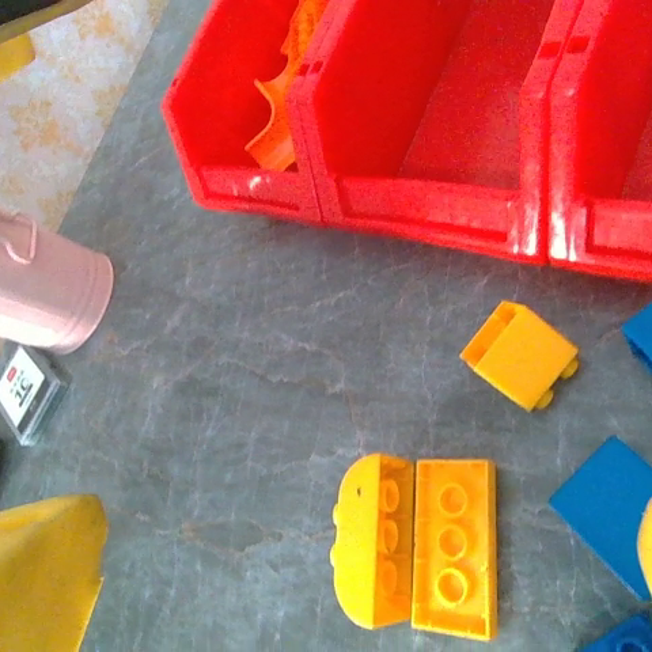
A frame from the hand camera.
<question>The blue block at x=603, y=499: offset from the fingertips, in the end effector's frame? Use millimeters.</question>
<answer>74 millimetres right / 53 millimetres down / 59 millimetres forward</answer>
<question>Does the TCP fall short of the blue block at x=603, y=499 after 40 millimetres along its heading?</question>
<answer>yes</answer>
